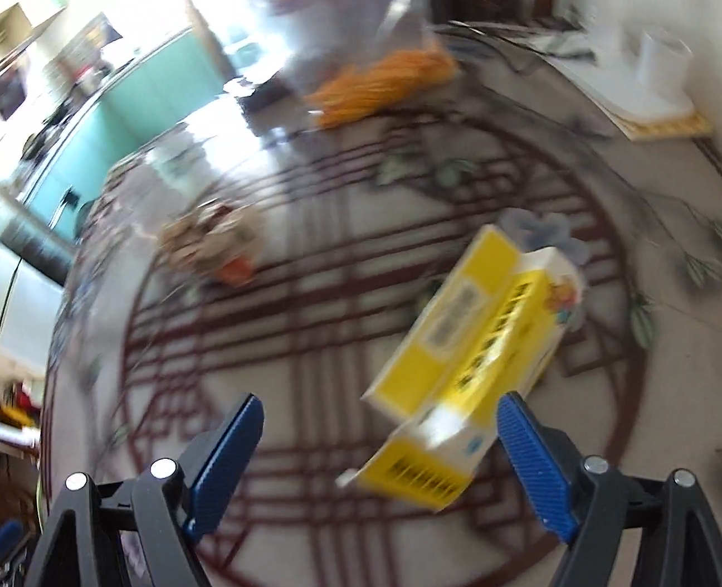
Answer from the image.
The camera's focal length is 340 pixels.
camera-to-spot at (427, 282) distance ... 0.217 meters
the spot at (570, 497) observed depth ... 0.058 meters
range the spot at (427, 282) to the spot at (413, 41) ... 0.253 meters
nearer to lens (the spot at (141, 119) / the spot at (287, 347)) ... the spot at (287, 347)
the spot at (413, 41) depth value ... 0.273 meters
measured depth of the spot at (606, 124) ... 0.238 meters
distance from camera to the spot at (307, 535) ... 0.164 meters
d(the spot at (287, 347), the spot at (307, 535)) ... 0.124 meters
